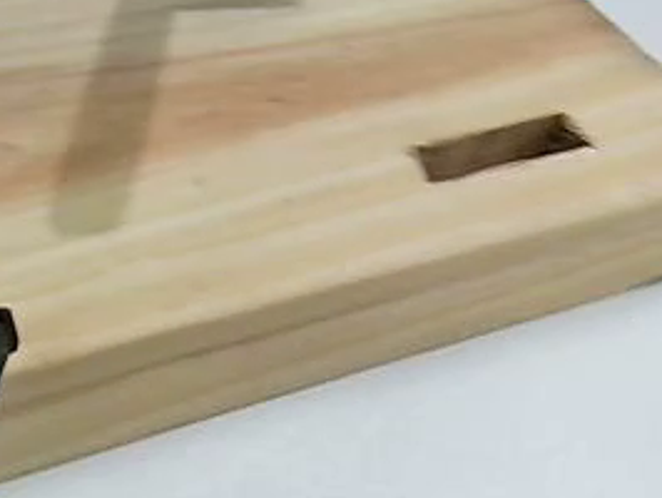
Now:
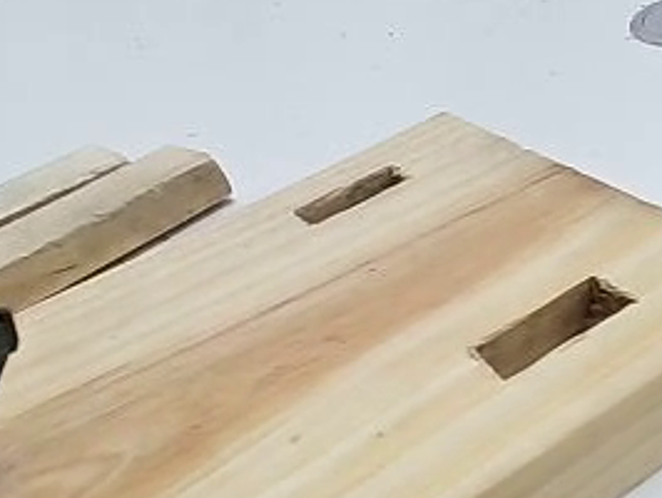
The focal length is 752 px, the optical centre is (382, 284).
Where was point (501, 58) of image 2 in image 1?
out of view
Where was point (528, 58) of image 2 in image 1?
out of view
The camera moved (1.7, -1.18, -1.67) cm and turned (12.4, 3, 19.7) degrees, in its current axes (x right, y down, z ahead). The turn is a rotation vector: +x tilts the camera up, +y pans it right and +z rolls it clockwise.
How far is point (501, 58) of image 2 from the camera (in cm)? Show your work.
In image 1: out of view, so can't triangulate
Depth by eye ≈ 34.0 cm
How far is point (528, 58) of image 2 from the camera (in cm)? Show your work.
In image 1: out of view, so can't triangulate
Depth by eye ≈ 33.3 cm
